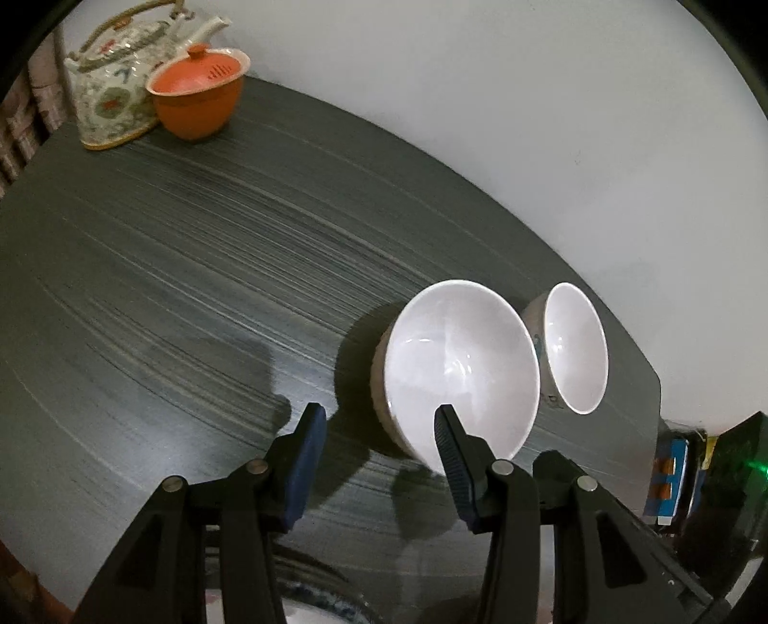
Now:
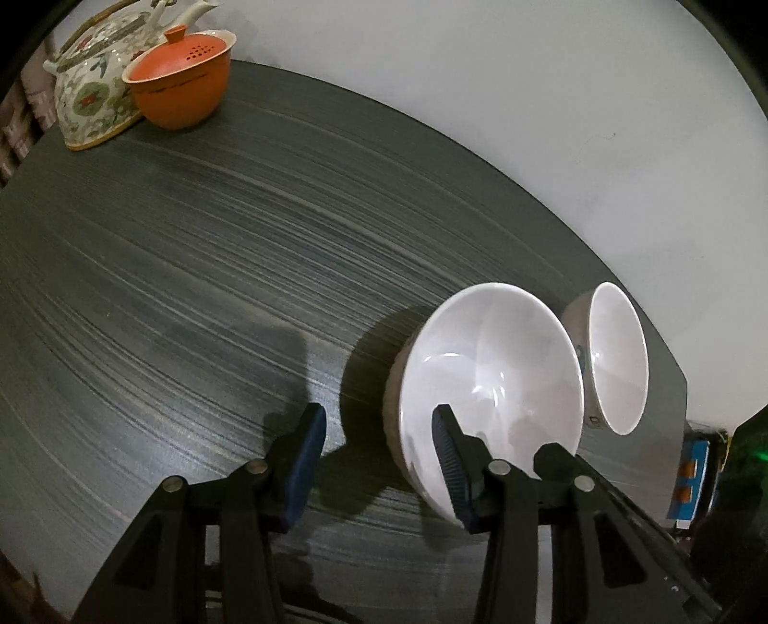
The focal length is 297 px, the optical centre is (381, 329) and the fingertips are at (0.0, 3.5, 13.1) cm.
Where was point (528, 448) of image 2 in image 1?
[491, 422]
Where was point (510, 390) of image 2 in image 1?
[475, 369]
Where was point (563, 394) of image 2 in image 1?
[520, 375]
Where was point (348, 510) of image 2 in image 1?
[339, 472]
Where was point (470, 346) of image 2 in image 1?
[441, 332]
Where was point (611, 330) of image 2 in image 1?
[570, 323]
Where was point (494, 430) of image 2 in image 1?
[462, 403]
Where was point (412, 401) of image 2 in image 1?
[393, 375]
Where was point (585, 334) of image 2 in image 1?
[542, 325]
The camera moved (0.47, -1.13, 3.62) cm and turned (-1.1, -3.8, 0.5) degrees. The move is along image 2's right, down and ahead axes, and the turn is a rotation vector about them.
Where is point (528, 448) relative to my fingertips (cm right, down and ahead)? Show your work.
In image 1: (491, 422)
Lens distortion: too large to triangulate
Estimated depth ~ 14.4 cm
Right of the camera ~ 8.3 cm
Down from the camera ~ 6.7 cm
Offset = (right, down, depth) - fingertips = (8.3, 6.7, 14.4) - (0.0, 3.5, 13.1) = (8.3, 3.2, 1.3) cm
Would closing now pinch that exact spot? no
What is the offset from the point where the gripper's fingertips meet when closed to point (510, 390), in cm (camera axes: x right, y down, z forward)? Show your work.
In image 1: (475, 369)
Lens distortion: too large to triangulate
Estimated depth ~ 16.1 cm
Right of the camera ~ 7.6 cm
Down from the camera ~ 3.6 cm
Offset = (right, down, depth) - fingertips = (7.6, 3.6, 16.1) - (0.0, 3.5, 13.1) = (7.6, 0.1, 3.0) cm
Would closing now pinch that exact spot? no
